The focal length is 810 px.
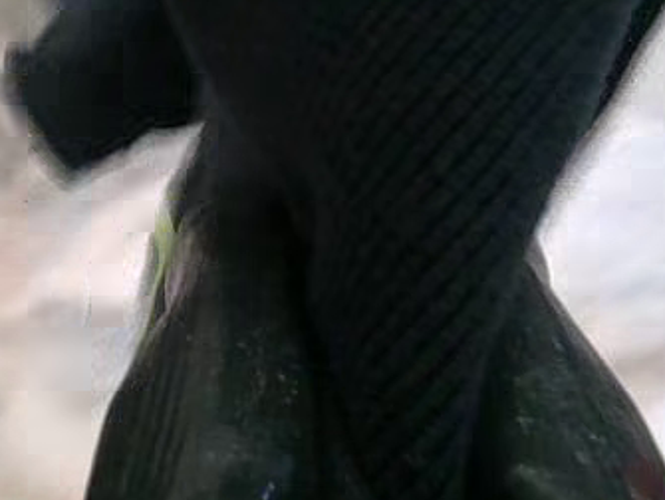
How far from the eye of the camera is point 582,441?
5.6 centimetres

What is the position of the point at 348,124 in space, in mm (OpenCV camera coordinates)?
(1, -9, 58)

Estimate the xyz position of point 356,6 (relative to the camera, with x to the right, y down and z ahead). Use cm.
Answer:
(0.2, -1.8, 5.7)

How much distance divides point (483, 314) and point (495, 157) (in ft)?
0.037

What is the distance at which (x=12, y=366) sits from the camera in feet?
2.706

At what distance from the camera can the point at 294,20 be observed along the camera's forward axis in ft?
0.196

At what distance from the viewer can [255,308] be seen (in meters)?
0.061

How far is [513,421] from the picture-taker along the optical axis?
57 millimetres

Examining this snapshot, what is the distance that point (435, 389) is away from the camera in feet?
0.189

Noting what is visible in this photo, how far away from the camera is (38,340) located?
2.753 ft

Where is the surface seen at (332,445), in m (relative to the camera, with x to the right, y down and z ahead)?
(0.000, 0.014, 0.059)

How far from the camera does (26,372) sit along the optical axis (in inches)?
32.38

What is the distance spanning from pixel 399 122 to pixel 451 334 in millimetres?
15

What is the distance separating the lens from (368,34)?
5.7 cm
